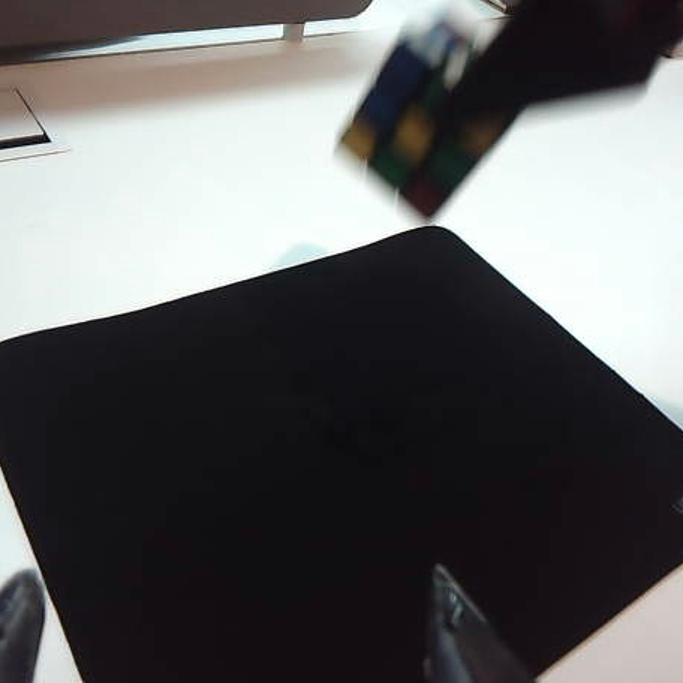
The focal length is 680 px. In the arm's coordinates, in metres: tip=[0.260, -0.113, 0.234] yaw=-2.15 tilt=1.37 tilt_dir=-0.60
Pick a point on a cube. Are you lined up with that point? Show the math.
Cube: pixel (421, 122)
Spot straight below the gripper: below the picture
Error right in the picture ≈ 0.061 m
Error up in the picture ≈ 0.230 m
Picture right, in the arm's axes = (cos(yaw), sin(yaw)) = (cos(-2.15), sin(-2.15)) = (-0.547, -0.837)
Picture up, in the arm's axes = (-sin(yaw), cos(yaw)) = (0.837, -0.547)
Move = error right × picture right + error up × picture up = 0.061 × (-0.547, -0.837) + 0.230 × (0.837, -0.547) = (0.159, -0.177) m
Target = tip + move = (0.260, -0.113) + (0.159, -0.177) = (0.419, -0.290) m
Length of the move = √(0.159² + (-0.177)²) = 0.238 m
Lined up (within 0.02 m)? 0.238 ≥ 0.02, so no
